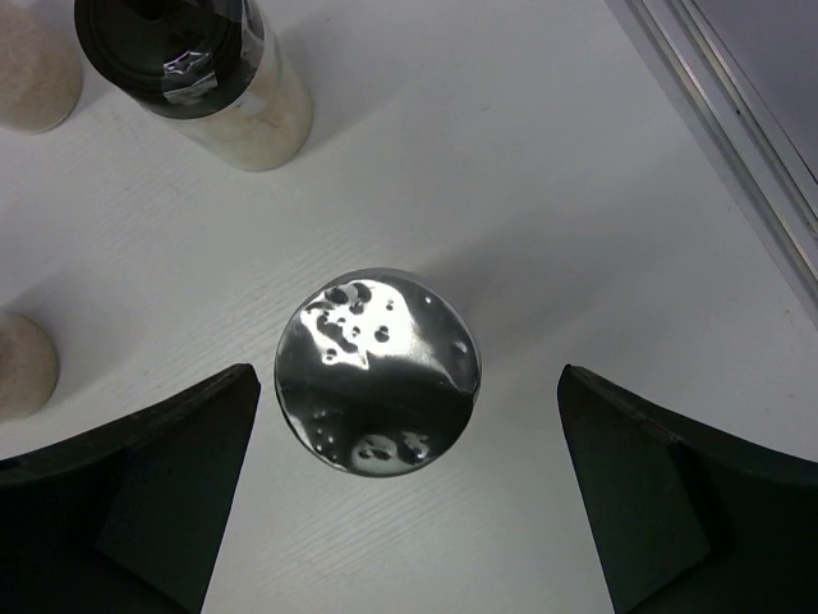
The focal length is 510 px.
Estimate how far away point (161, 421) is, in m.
0.098
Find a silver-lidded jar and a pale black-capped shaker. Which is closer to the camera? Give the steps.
Silver-lidded jar: at (377, 370), depth ≈ 13.4 cm
Pale black-capped shaker: at (192, 62), depth ≈ 17.5 cm
Compare the depths: 13.4 < 17.5
Closer to the camera: silver-lidded jar
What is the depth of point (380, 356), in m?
0.134
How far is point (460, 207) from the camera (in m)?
0.281
